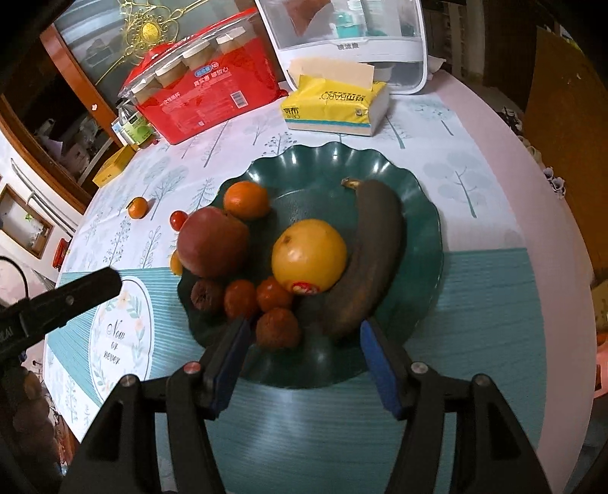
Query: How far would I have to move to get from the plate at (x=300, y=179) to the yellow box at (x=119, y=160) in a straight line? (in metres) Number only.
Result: 0.673
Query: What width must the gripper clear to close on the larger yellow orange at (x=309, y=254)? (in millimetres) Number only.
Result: 48
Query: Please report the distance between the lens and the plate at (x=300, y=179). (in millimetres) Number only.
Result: 244
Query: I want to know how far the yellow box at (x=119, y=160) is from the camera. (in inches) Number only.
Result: 19.8
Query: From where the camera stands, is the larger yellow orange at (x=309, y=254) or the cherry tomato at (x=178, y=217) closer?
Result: larger yellow orange
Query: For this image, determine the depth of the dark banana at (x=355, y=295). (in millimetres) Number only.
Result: 148
